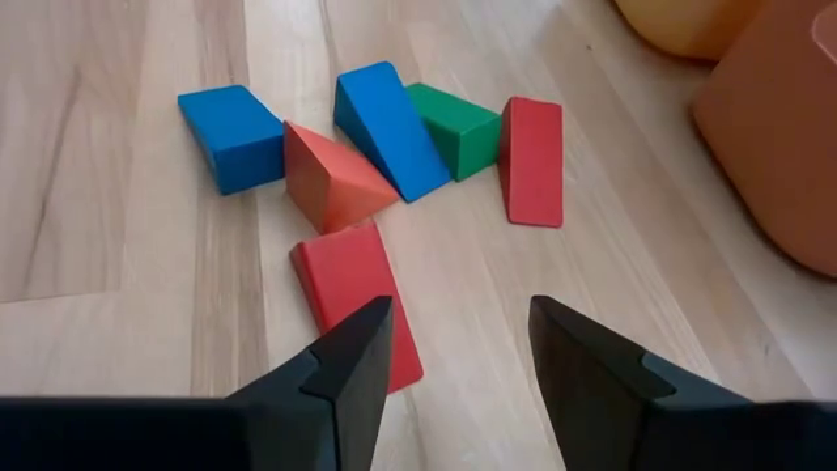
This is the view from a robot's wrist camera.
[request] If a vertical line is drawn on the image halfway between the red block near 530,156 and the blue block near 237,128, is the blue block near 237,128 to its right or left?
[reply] left
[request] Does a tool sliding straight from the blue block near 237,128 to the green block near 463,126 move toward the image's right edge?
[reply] yes
